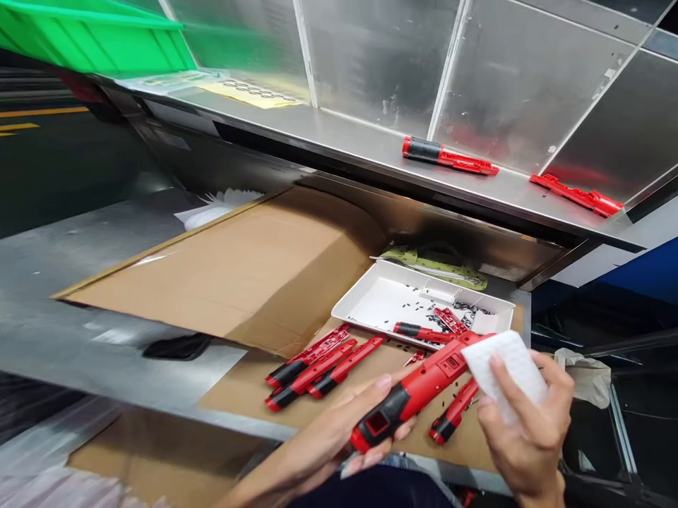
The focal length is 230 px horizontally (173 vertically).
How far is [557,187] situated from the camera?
0.283 meters

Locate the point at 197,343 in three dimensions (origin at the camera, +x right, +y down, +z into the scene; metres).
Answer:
(-0.230, 0.217, 0.592)

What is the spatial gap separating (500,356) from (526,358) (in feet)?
0.086

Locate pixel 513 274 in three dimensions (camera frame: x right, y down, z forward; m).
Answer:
(0.508, 0.090, 0.581)

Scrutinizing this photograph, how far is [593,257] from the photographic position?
367 millimetres

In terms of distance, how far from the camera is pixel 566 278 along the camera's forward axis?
0.457 metres

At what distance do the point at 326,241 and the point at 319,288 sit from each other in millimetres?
134

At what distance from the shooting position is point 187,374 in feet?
1.863

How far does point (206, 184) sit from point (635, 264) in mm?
1212

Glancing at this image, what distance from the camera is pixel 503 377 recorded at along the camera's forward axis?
16.6 centimetres

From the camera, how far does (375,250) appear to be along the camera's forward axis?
709 mm

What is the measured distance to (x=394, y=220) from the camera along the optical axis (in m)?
0.671

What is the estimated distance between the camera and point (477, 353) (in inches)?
7.27

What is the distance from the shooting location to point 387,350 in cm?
51.4

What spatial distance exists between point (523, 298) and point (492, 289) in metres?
0.100

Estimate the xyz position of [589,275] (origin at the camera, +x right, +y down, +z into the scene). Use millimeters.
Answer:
(644, 82, 418)
